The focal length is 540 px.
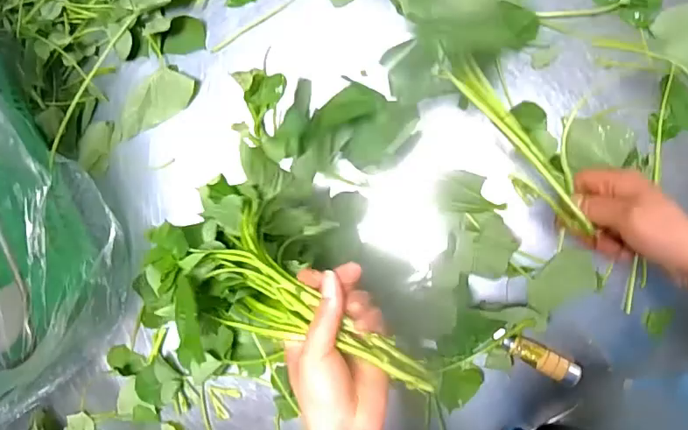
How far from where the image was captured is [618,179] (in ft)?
1.211

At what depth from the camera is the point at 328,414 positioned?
14.42 inches

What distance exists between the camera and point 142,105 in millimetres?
612

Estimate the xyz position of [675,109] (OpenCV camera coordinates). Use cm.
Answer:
(35.1, -13.5, 50.5)

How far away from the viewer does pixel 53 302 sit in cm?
45.7

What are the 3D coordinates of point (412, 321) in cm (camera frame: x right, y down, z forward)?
(7.2, 11.2, 55.9)

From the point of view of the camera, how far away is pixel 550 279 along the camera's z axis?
53.3 cm

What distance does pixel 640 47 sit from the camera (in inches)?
20.36

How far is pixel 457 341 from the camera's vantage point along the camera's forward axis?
55.0cm

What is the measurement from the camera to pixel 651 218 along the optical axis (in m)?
0.340

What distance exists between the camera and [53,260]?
499 millimetres

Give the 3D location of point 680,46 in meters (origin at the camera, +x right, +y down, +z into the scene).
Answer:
(0.359, -0.212, 0.500)
